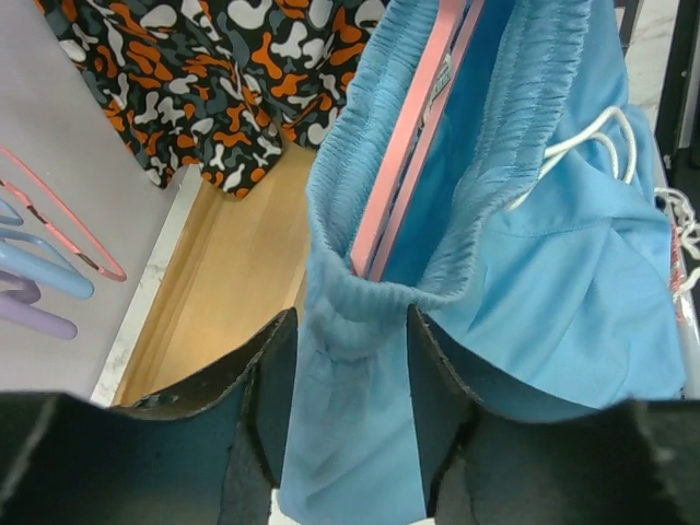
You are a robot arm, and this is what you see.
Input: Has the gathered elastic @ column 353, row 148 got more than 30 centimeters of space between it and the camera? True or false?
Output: false
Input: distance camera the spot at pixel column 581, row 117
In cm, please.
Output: 33.4
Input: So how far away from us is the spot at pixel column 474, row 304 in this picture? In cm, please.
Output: 33.8
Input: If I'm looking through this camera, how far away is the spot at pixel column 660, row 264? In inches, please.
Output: 12.5
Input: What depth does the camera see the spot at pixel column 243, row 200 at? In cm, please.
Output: 69.2
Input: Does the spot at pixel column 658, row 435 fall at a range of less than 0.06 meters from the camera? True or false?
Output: true
